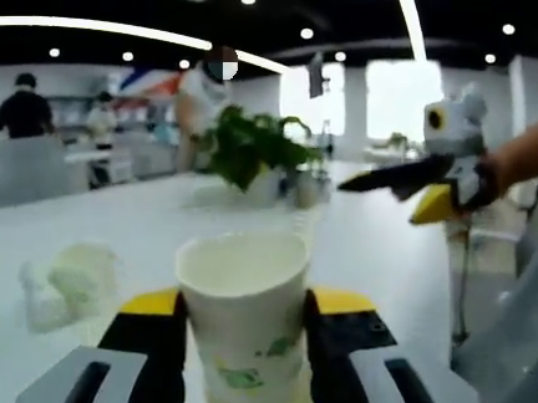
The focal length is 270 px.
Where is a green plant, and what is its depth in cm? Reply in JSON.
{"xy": [245, 144], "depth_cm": 70.9}
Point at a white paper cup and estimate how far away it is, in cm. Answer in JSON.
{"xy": [243, 279], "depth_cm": 9.0}
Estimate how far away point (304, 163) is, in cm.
78.9
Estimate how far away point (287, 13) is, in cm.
357.8
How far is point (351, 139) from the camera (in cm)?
531.9
